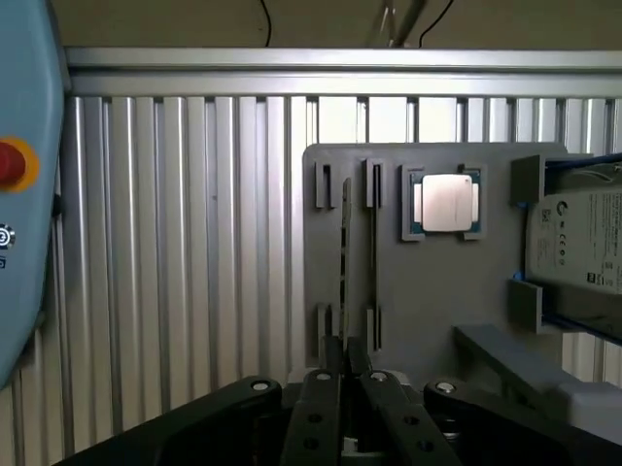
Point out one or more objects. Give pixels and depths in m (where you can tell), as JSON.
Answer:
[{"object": "hard drive", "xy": [583, 238], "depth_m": 0.235}, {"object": "ram", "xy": [345, 256]}, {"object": "square processor", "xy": [446, 203], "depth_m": 0.284}, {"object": "gray parts holder", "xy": [428, 292], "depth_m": 0.300}]

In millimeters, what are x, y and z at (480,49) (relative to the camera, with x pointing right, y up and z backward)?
(135, 149, -300)

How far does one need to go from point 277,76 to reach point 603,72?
0.861ft

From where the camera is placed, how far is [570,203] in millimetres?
245

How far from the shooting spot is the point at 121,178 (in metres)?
0.30

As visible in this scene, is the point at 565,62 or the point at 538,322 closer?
the point at 538,322

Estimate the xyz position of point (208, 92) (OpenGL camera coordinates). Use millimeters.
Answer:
(-80, 113, -298)

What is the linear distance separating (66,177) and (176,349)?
162mm

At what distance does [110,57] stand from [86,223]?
0.428 feet

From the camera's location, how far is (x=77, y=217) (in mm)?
300

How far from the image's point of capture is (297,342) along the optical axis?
1.009 feet

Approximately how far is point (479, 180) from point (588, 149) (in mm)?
104

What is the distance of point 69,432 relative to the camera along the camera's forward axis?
308 mm

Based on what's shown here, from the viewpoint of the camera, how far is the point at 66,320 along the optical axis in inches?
11.95

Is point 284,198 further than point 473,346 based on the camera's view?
Yes

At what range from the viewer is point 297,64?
29.6cm

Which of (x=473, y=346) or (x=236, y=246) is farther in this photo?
(x=236, y=246)

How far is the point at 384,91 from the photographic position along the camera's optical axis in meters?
0.30
